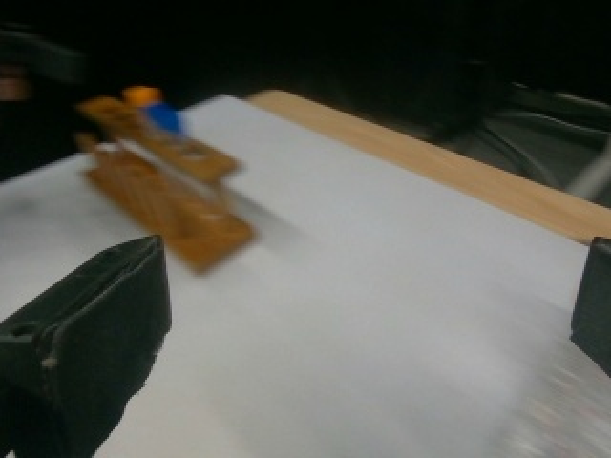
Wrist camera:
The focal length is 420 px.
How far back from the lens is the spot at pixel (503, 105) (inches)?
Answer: around 72.2 inches
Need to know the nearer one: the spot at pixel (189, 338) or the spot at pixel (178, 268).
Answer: the spot at pixel (189, 338)
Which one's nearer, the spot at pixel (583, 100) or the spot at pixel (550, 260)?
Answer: the spot at pixel (550, 260)
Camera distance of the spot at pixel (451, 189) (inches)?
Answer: around 16.9 inches
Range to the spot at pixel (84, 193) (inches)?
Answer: around 19.0 inches
